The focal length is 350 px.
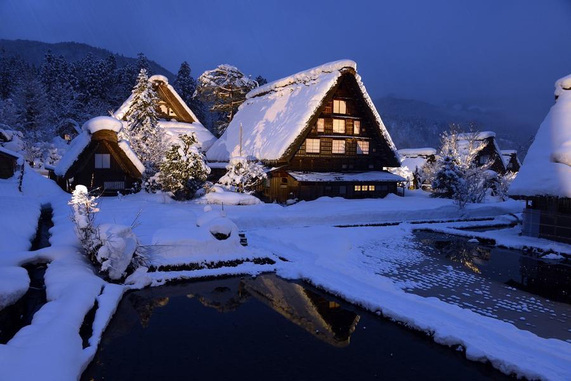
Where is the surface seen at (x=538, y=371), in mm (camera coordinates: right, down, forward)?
(4033, 2872, 5520)

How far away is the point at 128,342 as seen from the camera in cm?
668

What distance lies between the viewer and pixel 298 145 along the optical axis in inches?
1014

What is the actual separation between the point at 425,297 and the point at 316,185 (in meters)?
18.1

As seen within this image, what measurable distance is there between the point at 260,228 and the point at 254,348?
10934 mm

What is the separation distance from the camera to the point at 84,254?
1036cm

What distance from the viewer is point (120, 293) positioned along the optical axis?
28.7 ft

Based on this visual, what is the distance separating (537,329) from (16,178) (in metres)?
33.0

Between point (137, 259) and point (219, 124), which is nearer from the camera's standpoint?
point (137, 259)

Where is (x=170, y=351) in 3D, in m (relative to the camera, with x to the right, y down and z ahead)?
(-2.10, 2.94, 6.35)

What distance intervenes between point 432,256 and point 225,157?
23.2 metres

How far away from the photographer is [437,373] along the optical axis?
584cm

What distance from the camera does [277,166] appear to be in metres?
27.0

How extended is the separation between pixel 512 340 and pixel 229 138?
31.3 m

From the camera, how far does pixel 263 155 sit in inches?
1081

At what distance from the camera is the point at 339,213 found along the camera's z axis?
20.5 metres

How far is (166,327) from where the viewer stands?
289 inches

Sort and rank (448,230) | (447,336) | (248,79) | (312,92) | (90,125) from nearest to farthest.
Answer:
(447,336)
(448,230)
(90,125)
(312,92)
(248,79)

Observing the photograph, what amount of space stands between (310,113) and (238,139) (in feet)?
32.9

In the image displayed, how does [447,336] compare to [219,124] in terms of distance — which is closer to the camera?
[447,336]

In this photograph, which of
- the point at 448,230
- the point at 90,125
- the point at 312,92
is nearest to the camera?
the point at 448,230

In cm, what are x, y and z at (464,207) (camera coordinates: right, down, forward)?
(1284, 125, 2484)

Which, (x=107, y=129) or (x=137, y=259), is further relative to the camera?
(x=107, y=129)
